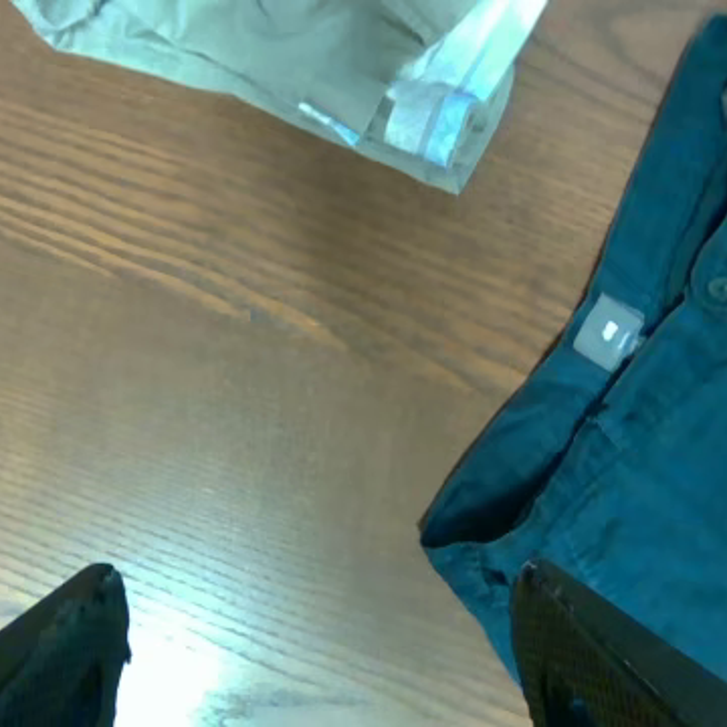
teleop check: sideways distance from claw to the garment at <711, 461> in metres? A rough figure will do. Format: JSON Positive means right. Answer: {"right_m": 0.23}
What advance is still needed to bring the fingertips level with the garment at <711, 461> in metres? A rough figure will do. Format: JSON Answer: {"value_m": 0.25}
